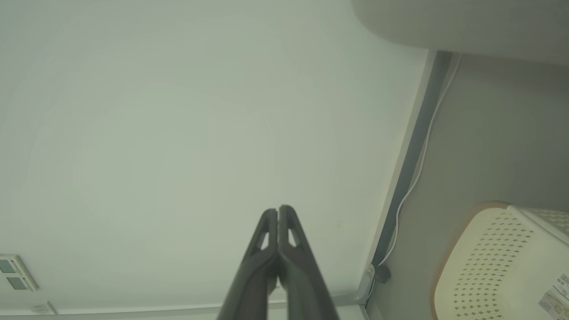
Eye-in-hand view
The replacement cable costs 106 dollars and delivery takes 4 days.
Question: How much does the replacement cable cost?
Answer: 106 dollars.

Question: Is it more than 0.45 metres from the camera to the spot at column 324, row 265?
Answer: yes

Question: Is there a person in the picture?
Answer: No, nobody is in view.

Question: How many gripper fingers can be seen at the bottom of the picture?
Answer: There are two gripper fingers.

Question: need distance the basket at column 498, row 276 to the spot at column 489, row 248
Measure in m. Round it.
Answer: 0.09

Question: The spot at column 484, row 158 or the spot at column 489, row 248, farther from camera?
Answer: spot at column 484, row 158

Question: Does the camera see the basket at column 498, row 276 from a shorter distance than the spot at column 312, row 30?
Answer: yes

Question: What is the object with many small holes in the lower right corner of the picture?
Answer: It is a cream-coloured plastic basket.

